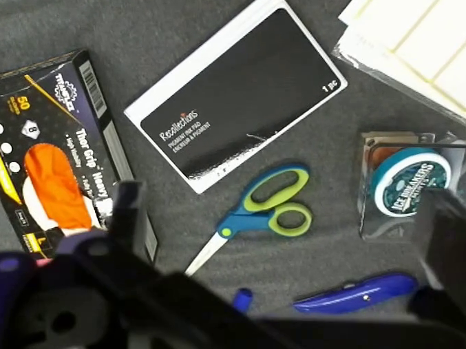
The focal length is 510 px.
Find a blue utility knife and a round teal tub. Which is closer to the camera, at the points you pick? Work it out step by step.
Blue utility knife: pixel (356, 295), depth ≈ 59.5 cm
Round teal tub: pixel (408, 183), depth ≈ 49.7 cm
Depths: 49.7 < 59.5
Answer: round teal tub
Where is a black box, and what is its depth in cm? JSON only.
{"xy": [54, 149], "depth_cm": 50.1}
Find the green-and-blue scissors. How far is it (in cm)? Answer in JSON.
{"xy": [246, 221], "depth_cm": 57.2}
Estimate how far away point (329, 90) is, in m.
0.51
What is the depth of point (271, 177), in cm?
55.9
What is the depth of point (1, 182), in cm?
51.7
